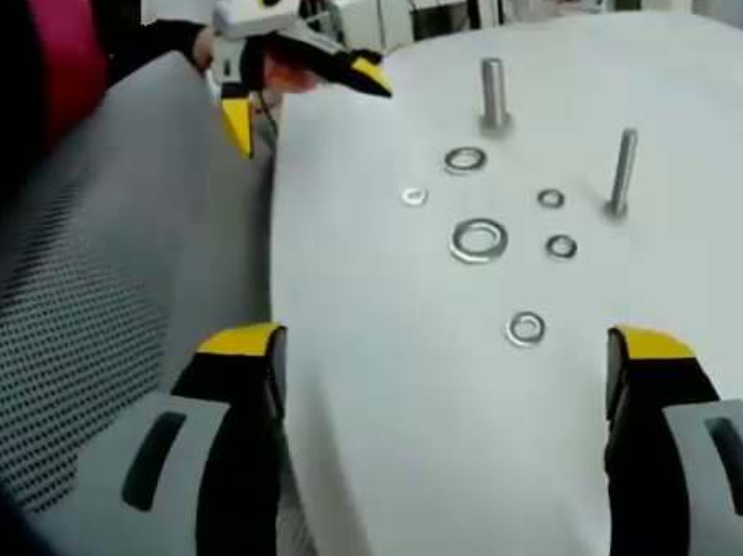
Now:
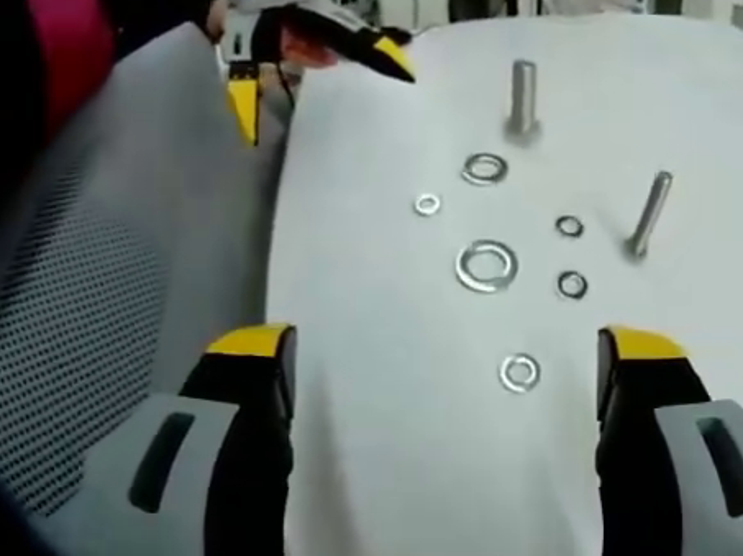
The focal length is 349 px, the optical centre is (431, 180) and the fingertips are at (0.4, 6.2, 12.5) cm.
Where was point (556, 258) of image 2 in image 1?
[543, 226]
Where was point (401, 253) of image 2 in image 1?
[394, 240]
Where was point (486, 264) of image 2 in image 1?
[477, 239]
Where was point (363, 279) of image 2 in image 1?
[361, 268]
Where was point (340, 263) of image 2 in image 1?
[337, 257]
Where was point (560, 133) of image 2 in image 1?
[532, 126]
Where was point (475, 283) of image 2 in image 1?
[469, 256]
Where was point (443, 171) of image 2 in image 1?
[426, 166]
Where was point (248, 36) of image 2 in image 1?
[236, 61]
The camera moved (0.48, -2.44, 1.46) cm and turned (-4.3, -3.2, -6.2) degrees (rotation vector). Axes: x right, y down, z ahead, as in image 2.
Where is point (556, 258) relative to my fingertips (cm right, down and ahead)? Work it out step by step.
Match in image 1: (543, 226)
Lens distortion: small
Without the rotation = (543, 226) rotated by (4.3, 3.2, 6.2) degrees = (560, 213)
Shift in y = 213 − 258 = -45 px
Pixels from centre = 213 − 180 = 33 px
Depth = (focal length × move down − pixels from centre × move ahead) ÷ shift = (349 × (-2.44) − 33 × 1.46) ÷ (-45) = (-851.56 − 48.18) ÷ (-45) = -899.74 ÷ (-45) = 20.0 cm
Right of the camera ≈ 7.7 cm
Down from the camera ≈ 4.8 cm
Offset = (right, down, depth) − fingertips = (7.7, 4.8, 20.0) − (0.4, 6.2, 12.5) = (7.3, -1.4, 7.5) cm
Would closing now pinch that exact spot? no
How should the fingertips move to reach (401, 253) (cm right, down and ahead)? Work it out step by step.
Match in image 1: (394, 240)
Lens distortion: small
Without the rotation = (394, 240) rotated by (4.3, 3.2, 6.2) degrees = (409, 210)
Shift in y = 210 − 253 = -43 px
Pixels from centre = 210 − 180 = 30 px
Depth = (focal length × move down − pixels from centre × move ahead) ÷ shift = (349 × (-2.44) − 30 × 1.46) ÷ (-43) = (-851.56 − 43.8) ÷ (-43) = -895.36 ÷ (-43) = 20.8 cm
Right of the camera = (x − centre x) × depth ÷ focal length = (401 − 431) × 20.8 ÷ 349 = -1.8 cm
Down from the camera = (y − centre y) × depth ÷ focal length = (253 − 180) × 20.8 ÷ 349 = 4.4 cm
Offset = (right, down, depth) − fingertips = (-1.8, 4.4, 20.8) − (0.4, 6.2, 12.5) = (-2.2, -1.8, 8.3) cm
Would closing now pinch that exact spot? no
